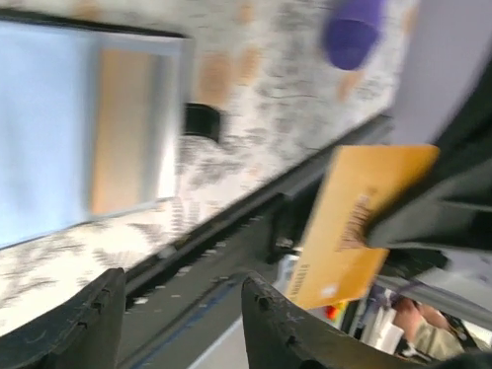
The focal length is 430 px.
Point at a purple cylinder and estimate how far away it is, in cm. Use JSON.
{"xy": [352, 31], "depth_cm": 37.9}
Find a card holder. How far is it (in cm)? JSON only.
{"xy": [52, 115], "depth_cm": 19.2}
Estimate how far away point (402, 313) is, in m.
1.46
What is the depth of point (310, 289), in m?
0.20
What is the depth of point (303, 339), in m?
0.08
